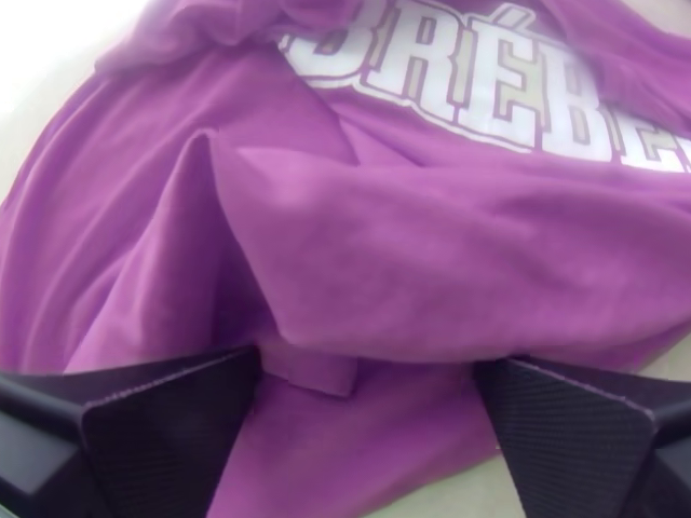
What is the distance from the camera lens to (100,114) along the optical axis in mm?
146

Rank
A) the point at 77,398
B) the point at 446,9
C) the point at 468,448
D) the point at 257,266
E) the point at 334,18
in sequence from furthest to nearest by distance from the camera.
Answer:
the point at 446,9, the point at 334,18, the point at 468,448, the point at 257,266, the point at 77,398

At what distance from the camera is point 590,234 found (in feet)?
0.312

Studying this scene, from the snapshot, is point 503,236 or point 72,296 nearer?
point 503,236

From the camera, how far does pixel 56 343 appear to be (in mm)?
120

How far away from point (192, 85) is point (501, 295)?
0.155m

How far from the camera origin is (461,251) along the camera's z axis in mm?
85

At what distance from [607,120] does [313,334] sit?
18.5 centimetres

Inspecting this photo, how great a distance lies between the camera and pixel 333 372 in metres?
0.106

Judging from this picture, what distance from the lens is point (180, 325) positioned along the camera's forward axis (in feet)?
0.299

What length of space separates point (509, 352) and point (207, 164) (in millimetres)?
88

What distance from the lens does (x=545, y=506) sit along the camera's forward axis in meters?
0.061

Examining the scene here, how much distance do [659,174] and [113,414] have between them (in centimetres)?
19.5

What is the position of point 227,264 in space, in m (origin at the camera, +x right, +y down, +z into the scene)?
(-0.032, 0.002, 0.097)

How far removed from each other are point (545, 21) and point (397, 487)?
0.775 feet

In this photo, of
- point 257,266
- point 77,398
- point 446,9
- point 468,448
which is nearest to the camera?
point 77,398

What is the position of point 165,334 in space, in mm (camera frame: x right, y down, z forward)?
(-47, 19, 88)

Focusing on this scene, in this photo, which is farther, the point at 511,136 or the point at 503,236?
the point at 511,136

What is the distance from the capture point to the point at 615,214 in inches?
3.69

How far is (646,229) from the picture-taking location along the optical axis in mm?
93

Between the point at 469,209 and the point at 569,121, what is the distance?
11.5 centimetres

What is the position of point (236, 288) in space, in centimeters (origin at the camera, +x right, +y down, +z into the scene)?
(-3.1, 0.8, 10.2)

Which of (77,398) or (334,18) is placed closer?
(77,398)
